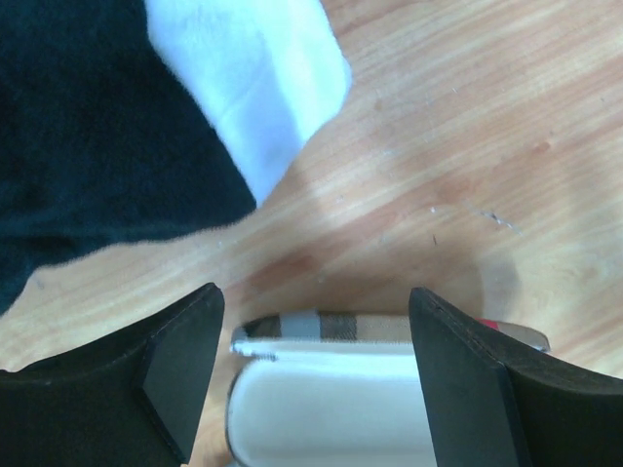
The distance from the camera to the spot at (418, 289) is 148 millimetres.
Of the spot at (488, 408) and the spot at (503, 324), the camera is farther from the spot at (503, 324).
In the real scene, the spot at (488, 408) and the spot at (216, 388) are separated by 196 millimetres, point to point.
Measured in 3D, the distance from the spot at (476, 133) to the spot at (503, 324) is 107 millimetres.
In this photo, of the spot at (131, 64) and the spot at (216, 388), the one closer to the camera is the spot at (131, 64).
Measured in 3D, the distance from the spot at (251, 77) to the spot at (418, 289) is 91 millimetres.
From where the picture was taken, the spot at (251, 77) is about 132 millimetres away.
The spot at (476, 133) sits 206 millimetres from the camera.
